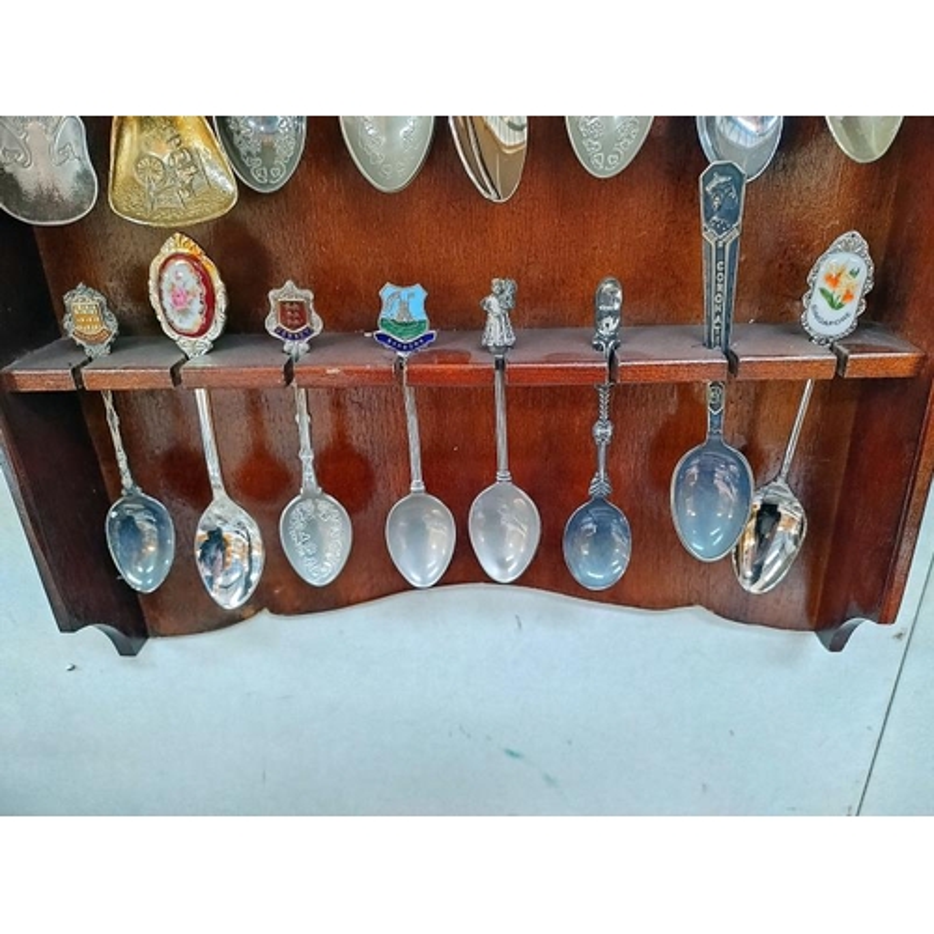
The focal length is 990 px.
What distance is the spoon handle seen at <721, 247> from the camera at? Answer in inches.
13.5
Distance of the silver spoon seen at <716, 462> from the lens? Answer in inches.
15.0
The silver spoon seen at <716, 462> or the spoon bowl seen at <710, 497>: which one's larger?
silver spoon
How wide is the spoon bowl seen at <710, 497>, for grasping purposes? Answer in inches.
1.2
